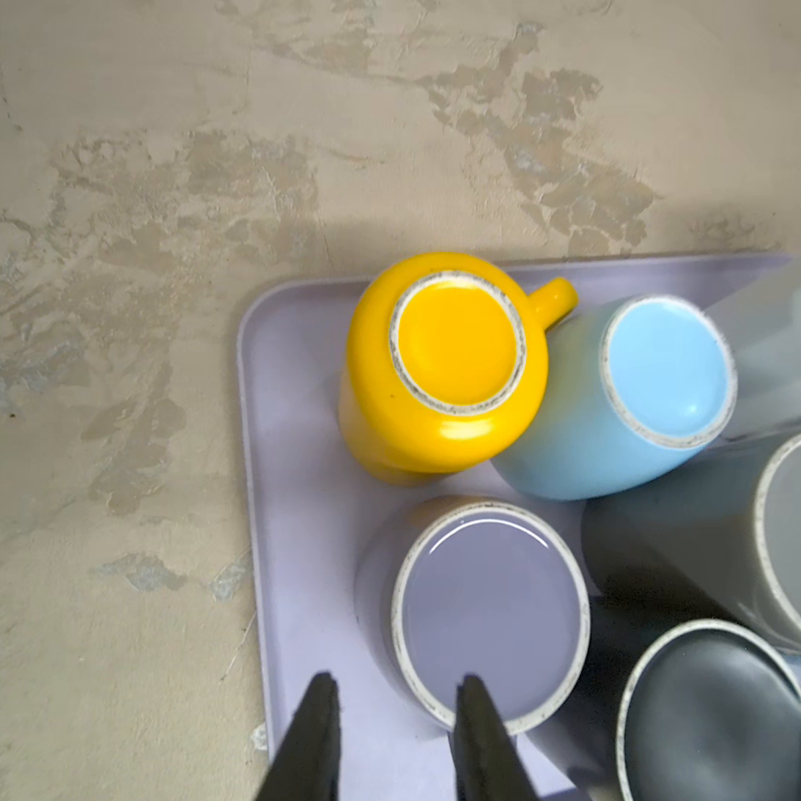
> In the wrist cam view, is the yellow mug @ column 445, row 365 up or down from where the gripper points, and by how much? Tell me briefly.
26 millimeters up in the tool frame.
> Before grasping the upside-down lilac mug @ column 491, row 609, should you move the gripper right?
Yes.
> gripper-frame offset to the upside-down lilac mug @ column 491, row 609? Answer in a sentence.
It's 29 millimeters right, 46 millimeters down and 68 millimeters forward.
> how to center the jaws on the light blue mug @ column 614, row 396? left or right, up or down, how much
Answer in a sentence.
You'd go 76 millimeters right and 16 millimeters up.
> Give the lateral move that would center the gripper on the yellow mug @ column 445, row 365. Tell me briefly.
14 millimeters right or so.
